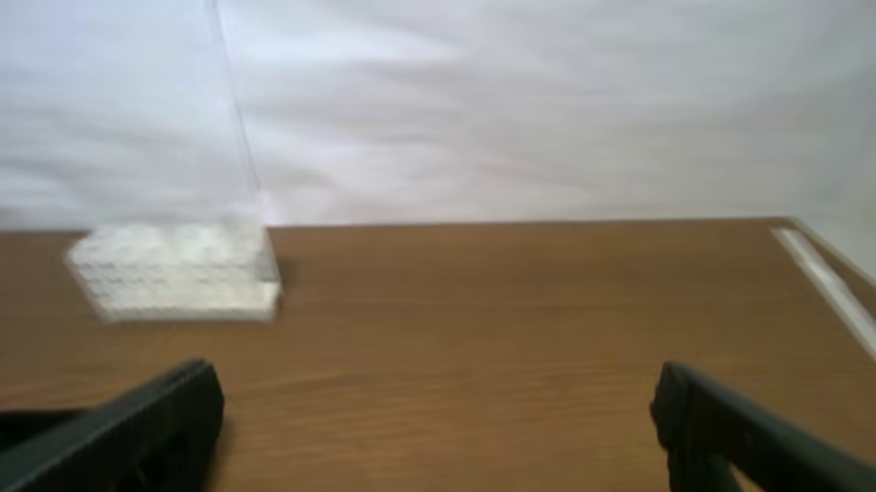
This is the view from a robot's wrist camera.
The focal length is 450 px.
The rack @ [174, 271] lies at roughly forty-four centimetres from the camera.
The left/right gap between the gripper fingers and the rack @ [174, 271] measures twenty-eight centimetres left.
